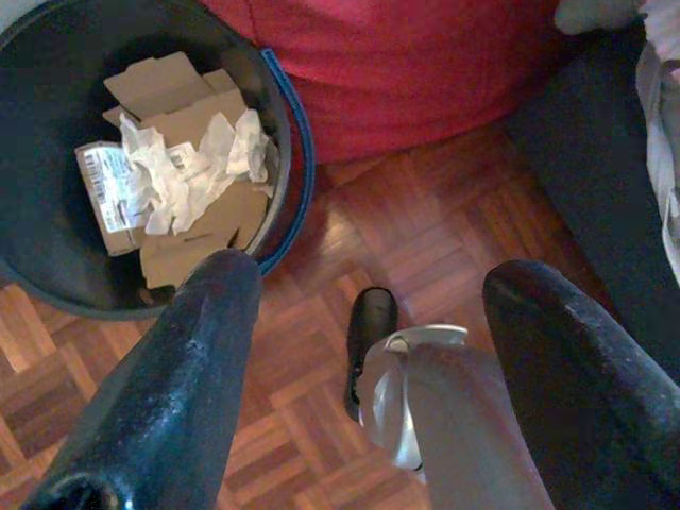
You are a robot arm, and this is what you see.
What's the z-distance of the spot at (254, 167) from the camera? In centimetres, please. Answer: 47.9 cm.
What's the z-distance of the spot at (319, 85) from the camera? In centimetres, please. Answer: 42.0 cm.
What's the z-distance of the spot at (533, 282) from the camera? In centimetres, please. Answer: 8.6 cm.
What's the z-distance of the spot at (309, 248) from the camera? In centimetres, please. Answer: 64.7 cm.
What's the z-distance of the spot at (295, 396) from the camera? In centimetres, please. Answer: 64.1 cm.
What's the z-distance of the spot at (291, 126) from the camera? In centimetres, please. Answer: 43.1 cm.
